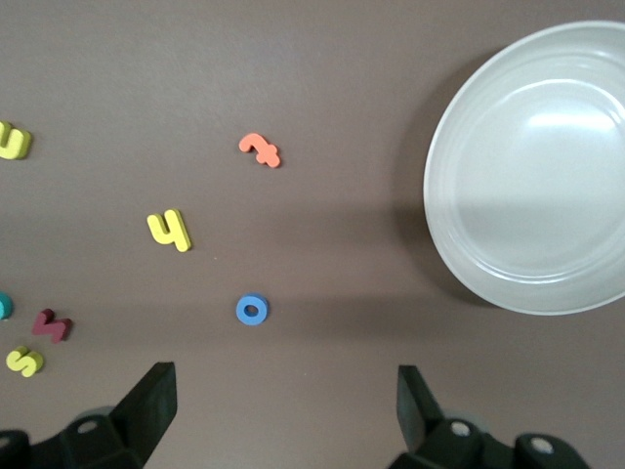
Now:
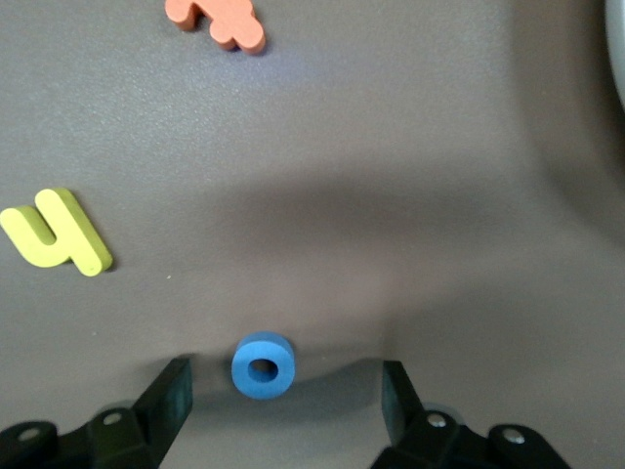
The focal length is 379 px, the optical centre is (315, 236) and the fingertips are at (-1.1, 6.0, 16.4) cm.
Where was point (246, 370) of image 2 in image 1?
[243, 309]
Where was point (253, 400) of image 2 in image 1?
[244, 324]
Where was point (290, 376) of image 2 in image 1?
[264, 315]
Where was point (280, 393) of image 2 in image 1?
[258, 323]
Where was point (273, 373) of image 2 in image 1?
[256, 313]
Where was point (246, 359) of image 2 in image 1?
[244, 304]
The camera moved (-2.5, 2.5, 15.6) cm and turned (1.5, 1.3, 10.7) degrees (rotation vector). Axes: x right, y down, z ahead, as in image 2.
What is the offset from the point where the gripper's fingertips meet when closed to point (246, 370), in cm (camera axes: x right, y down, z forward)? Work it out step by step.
Same point in image 1: (243, 309)
Lens distortion: small
Corrected for the turn = (243, 309) rotated by (-1.5, -1.3, -10.7) degrees = (250, 333)
Disparity in y = 333 − 370 = -37 px
Pixels from centre = 333 − 236 = 97 px
Depth = (focal length × move down − pixels from centre × move ahead) ÷ disparity = (379 × 2.5 − 97 × 15.6) ÷ (-37) = (947.5 − 1513.2) ÷ (-37) = -565.7 ÷ (-37) = 15.3 cm
Right of the camera = (x − centre x) × depth ÷ focal length = (246 − 315) × 15.3 ÷ 379 = -2.8 cm
Down from the camera = (y − centre y) × depth ÷ focal length = (370 − 236) × 15.3 ÷ 379 = 5.4 cm
Offset = (right, down, depth) − fingertips = (-2.8, 5.4, 15.3) − (-1.1, 6.0, 16.4) = (-1.7, -0.6, -1.1) cm
Between the fingers? yes
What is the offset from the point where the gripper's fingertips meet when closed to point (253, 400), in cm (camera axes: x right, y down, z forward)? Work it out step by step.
Same point in image 1: (244, 324)
Lens distortion: small
Corrected for the turn = (244, 324) rotated by (-1.5, -1.3, -10.7) degrees = (253, 347)
Disparity in y = 347 − 400 = -53 px
Pixels from centre = 347 − 236 = 111 px
Depth = (focal length × move down − pixels from centre × move ahead) ÷ disparity = (379 × 2.5 − 111 × 15.6) ÷ (-53) = (947.5 − 1731.6) ÷ (-53) = -784.1 ÷ (-53) = 14.8 cm
Right of the camera = (x − centre x) × depth ÷ focal length = (253 − 315) × 14.8 ÷ 379 = -2.4 cm
Down from the camera = (y − centre y) × depth ÷ focal length = (400 − 236) × 14.8 ÷ 379 = 6.4 cm
Offset = (right, down, depth) − fingertips = (-2.4, 6.4, 14.8) − (-1.1, 6.0, 16.4) = (-1.3, 0.4, -1.6) cm
Between the fingers? yes
